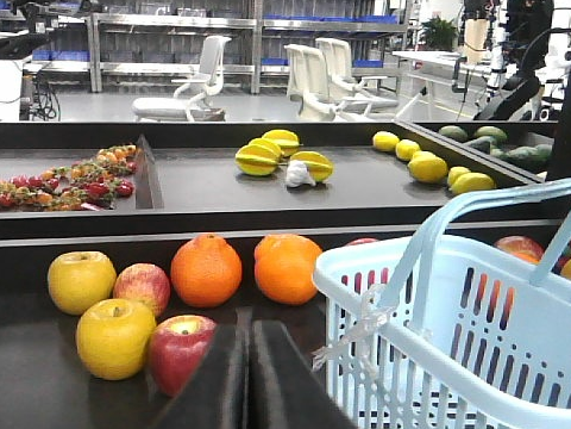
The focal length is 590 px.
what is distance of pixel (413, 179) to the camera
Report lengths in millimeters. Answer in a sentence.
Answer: In camera coordinates, pixel (413, 179) has a depth of 1395mm.
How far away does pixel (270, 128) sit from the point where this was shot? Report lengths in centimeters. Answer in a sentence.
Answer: From where the picture was taken, pixel (270, 128) is about 161.6cm away.
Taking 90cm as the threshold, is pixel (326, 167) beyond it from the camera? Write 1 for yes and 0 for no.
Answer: 1
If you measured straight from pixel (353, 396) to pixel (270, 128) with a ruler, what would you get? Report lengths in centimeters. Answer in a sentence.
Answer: From pixel (353, 396) to pixel (270, 128) it is 118.7cm.
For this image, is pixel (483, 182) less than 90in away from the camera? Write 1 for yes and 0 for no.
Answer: 1
